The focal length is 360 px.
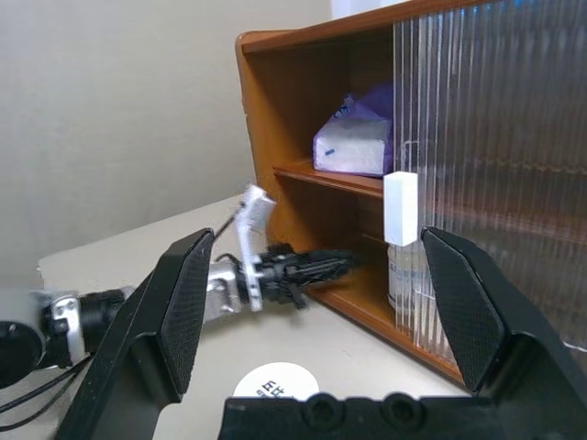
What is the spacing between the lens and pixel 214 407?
1.018 ft

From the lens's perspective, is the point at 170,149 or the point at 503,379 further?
the point at 170,149

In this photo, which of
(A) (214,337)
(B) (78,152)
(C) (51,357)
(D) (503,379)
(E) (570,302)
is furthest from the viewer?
(B) (78,152)

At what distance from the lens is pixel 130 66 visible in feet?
2.914

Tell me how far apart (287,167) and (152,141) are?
684 mm

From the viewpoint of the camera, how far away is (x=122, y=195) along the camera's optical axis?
0.954 m

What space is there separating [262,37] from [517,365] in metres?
0.359

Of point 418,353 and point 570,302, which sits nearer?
point 570,302

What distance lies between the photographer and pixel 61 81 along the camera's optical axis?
2.667 feet

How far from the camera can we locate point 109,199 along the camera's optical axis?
93.7cm

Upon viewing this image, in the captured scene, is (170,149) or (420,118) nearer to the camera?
(420,118)

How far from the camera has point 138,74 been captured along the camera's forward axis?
90.3cm

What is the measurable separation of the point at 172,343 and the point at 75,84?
3.128 feet

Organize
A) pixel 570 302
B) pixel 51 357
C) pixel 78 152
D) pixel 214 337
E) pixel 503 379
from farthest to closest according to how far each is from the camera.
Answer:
pixel 78 152 → pixel 214 337 → pixel 51 357 → pixel 570 302 → pixel 503 379

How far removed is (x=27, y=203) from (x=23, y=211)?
2.1 cm

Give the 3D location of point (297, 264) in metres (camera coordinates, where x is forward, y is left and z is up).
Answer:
(0.381, -0.010, -0.048)

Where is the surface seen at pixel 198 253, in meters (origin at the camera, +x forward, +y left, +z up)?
(0.097, 0.024, -0.009)

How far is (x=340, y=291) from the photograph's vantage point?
1.300 ft

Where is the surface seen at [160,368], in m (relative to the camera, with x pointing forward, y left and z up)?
(0.073, 0.026, -0.030)

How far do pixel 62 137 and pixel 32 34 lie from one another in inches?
8.62

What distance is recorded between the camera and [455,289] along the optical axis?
89mm

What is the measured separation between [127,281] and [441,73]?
467 millimetres

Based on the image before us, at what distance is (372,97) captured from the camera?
336 millimetres
